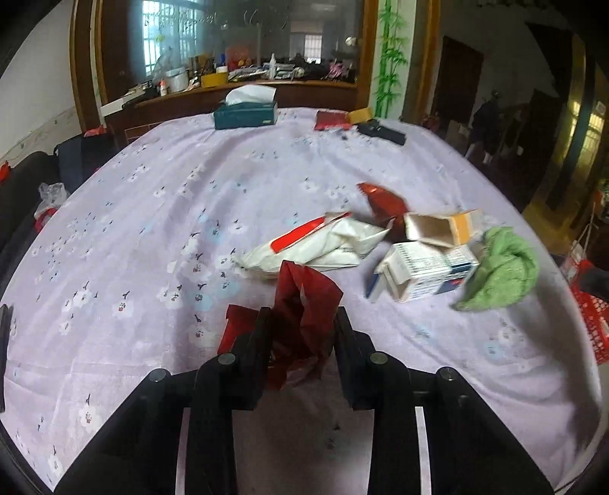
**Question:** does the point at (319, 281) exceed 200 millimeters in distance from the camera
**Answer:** no

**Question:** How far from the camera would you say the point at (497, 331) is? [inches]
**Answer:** ~5.8 inches

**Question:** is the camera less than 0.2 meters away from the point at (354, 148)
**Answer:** no

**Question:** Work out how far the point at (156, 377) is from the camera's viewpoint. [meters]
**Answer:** ~0.062 meters

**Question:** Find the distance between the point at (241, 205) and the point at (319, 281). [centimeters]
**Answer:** ~18.2 centimeters

